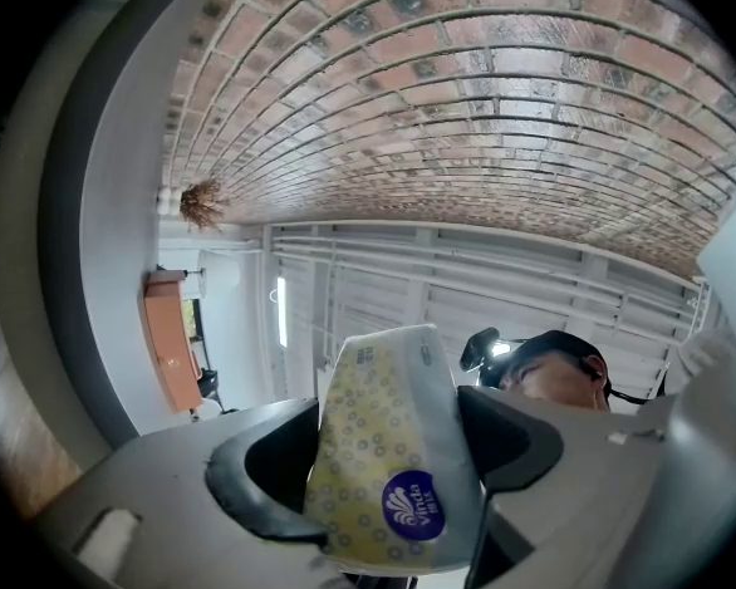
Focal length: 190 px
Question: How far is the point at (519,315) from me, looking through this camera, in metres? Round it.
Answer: 1.55 m

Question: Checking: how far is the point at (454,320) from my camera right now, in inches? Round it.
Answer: 76 in

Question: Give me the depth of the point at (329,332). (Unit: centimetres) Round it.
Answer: 305 cm

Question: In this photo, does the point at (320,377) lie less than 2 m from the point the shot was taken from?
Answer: no

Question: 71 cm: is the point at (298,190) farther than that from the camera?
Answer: yes

